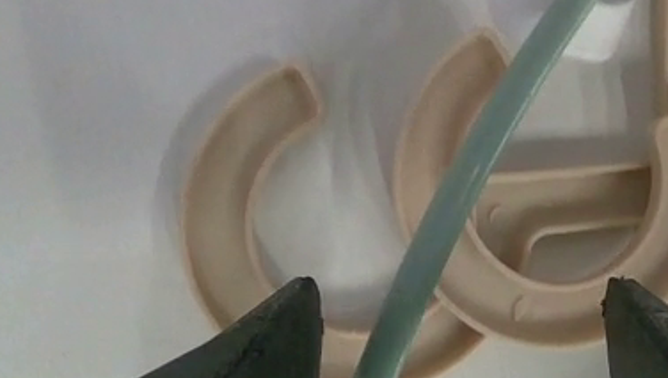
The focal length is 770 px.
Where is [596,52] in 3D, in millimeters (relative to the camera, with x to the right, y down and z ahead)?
(61, -32, 171)

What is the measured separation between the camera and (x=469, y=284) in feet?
0.577

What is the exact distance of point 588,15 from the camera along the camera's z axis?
0.544 ft

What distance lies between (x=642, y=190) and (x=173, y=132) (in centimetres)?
11.2

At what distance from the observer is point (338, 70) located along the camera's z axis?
0.178m

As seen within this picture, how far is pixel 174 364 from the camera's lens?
4.16 inches

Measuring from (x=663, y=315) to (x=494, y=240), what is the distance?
2.70 inches

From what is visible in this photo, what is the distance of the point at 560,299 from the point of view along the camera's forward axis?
0.586 ft

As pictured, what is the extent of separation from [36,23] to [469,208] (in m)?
0.100

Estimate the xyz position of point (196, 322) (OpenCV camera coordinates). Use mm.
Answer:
(-30, 30, 179)

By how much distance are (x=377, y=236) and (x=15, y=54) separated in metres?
0.086

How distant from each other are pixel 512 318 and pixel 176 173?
84mm

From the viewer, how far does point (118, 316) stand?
0.585ft

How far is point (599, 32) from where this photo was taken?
6.62 inches

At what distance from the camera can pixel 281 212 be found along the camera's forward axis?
17.8cm

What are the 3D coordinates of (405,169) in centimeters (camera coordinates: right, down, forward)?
(1.7, -0.4, 17.4)

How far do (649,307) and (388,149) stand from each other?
80 millimetres

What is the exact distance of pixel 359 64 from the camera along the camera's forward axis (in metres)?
0.179
